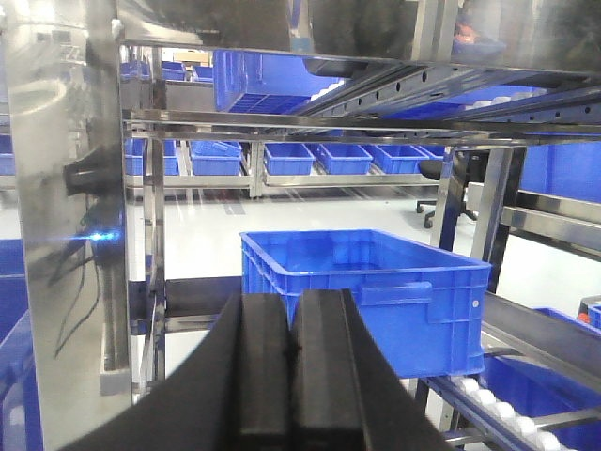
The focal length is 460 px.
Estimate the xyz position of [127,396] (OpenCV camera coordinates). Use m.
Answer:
(-0.077, 0.089, 0.216)

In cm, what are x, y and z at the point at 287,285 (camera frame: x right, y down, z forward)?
(-0.7, 10.5, 60.4)

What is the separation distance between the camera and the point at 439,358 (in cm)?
66.8

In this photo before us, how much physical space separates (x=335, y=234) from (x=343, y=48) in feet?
2.719

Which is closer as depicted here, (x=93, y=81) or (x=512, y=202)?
(x=93, y=81)

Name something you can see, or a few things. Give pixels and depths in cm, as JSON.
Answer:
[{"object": "blue bin", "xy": [366, 283], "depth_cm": 62.3}]

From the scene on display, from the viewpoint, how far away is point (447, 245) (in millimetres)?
1053

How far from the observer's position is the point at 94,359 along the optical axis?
208 mm

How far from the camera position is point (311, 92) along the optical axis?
64.9 centimetres

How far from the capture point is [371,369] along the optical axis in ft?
0.281

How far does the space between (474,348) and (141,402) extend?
2.283 ft

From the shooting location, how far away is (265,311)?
108 millimetres

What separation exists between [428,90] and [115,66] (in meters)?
0.344

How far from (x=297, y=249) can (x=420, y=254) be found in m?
0.267

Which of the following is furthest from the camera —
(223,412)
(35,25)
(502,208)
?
(502,208)

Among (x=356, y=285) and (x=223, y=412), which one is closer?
(x=223, y=412)

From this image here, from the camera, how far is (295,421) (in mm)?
77

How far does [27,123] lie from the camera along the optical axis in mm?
178
